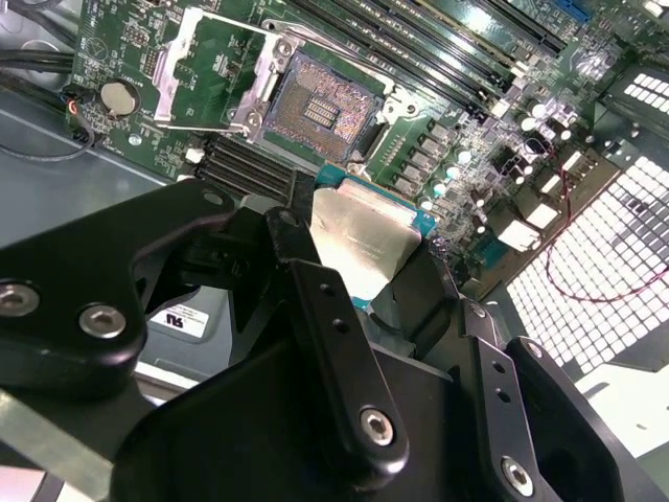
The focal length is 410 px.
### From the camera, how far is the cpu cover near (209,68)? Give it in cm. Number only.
24.2

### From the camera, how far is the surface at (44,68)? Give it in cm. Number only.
25.2

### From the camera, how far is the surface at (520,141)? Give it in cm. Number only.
26.3

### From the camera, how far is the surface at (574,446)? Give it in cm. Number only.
8.9

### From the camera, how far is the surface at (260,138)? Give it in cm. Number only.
26.5

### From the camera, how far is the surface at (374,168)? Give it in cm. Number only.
27.7

